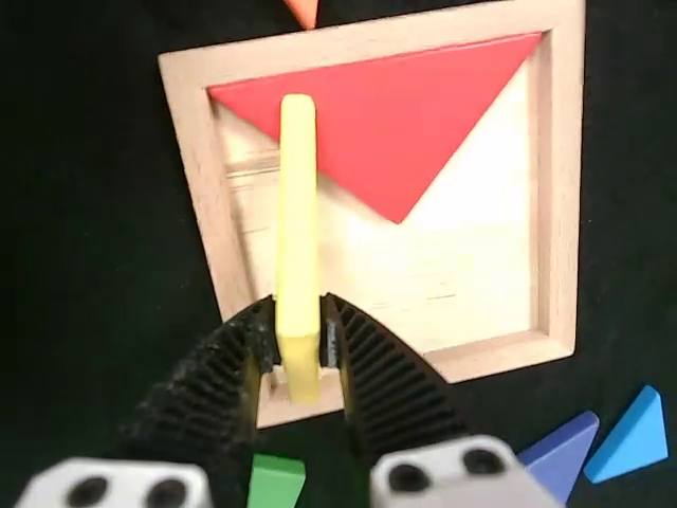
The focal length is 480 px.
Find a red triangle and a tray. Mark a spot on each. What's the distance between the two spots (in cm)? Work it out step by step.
Red triangle: at (391, 118), depth ≈ 14.4 cm
Tray: at (196, 180), depth ≈ 14.2 cm
Difference in the image plane ≈ 6.1 cm
Depth difference = 14.4 − 14.2 = 0.2 cm
Total distance = √(difference in the image plane² + depth difference²) = √(6.1² + 0.2²) = 6.1 cm
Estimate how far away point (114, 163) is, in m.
0.140
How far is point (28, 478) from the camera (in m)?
0.167
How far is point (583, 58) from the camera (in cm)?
15.3
